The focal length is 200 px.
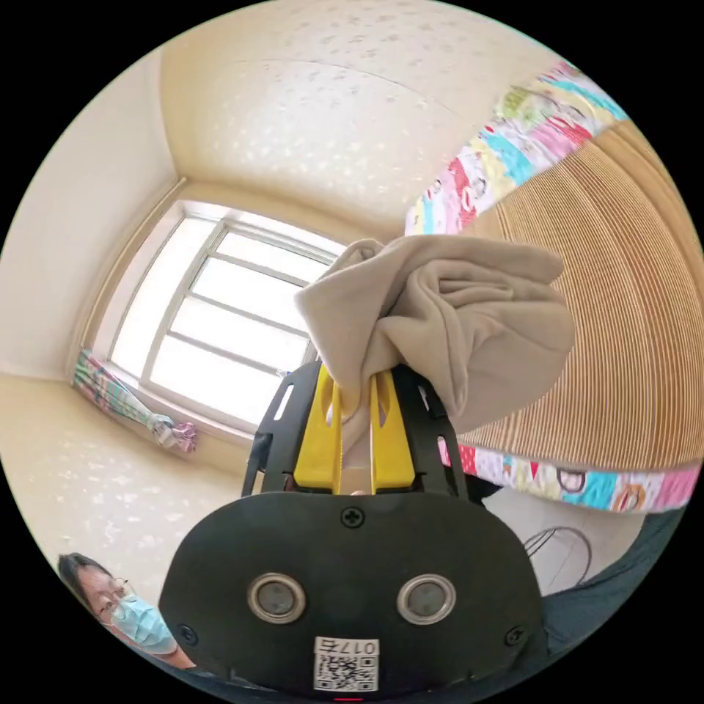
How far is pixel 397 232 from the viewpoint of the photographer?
1790mm

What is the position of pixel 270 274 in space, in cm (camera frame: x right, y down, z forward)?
(-78.1, -79.9, 177.4)

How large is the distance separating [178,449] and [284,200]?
95.61 inches

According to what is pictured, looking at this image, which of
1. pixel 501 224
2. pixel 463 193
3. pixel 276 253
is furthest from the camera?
pixel 276 253

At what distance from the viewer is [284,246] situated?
1853 millimetres

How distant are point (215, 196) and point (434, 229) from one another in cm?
217.7

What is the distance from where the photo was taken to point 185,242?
1558mm

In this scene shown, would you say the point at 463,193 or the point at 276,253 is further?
the point at 276,253

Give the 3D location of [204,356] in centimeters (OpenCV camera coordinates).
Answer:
(-128.5, -1.8, 151.8)

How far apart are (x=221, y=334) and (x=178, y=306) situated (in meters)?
0.56

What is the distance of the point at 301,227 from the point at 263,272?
55.9 cm

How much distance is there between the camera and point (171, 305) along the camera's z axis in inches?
56.79

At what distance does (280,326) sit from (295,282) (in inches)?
18.10

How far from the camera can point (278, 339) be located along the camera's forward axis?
1.73 m

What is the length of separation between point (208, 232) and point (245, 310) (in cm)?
110.5

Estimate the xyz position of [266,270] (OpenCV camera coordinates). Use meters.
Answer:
(-0.823, -0.848, 1.771)

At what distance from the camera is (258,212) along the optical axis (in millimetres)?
1587

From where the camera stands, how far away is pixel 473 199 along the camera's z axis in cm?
69.1

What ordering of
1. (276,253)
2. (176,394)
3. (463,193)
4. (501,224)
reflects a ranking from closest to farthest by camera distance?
(501,224)
(463,193)
(176,394)
(276,253)

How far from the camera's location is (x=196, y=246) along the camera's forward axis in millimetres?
1594

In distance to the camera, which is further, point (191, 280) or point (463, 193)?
point (191, 280)

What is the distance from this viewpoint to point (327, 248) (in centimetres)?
187.6

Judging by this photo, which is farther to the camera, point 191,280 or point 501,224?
point 191,280
